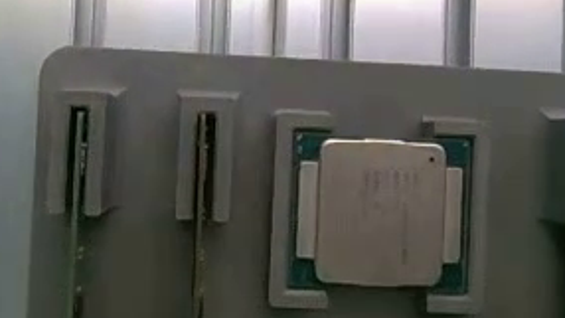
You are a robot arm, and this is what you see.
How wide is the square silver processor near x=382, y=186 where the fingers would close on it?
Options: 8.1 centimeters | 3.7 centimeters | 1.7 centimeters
3.7 centimeters
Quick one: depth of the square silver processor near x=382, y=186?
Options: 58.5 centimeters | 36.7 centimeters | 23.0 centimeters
23.0 centimeters
